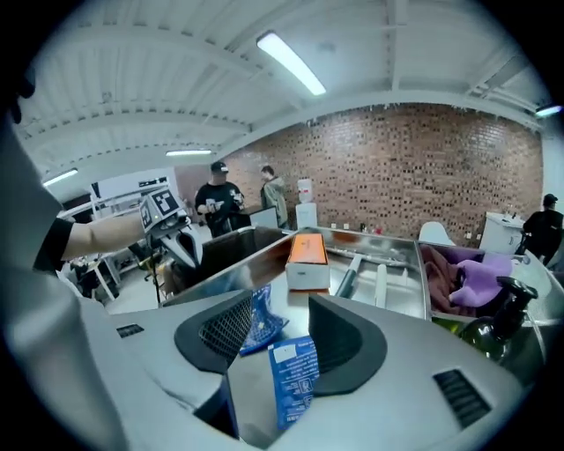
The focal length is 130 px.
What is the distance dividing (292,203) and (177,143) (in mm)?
5086

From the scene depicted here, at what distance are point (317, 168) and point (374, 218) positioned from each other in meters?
1.664

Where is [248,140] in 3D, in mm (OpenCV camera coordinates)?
(-973, -3037, 4124)

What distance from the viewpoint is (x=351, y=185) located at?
8.233ft

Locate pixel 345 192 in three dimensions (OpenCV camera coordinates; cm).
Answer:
(150.3, -74.8, 262.0)

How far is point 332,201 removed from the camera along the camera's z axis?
9.402ft

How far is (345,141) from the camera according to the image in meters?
2.315

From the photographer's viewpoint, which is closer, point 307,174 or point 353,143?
point 353,143

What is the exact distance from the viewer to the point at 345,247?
0.399m

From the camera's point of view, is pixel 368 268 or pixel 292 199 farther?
pixel 292 199

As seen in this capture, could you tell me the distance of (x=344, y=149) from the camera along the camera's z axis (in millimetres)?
2380

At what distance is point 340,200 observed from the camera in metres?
2.739

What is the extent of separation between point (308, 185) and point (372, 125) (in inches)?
73.76

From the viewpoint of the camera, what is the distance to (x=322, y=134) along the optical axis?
2.569 m

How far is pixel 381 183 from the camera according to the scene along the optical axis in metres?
2.119

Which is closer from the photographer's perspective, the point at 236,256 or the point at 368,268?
the point at 368,268

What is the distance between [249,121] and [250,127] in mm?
305

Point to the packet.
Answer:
(291, 378)
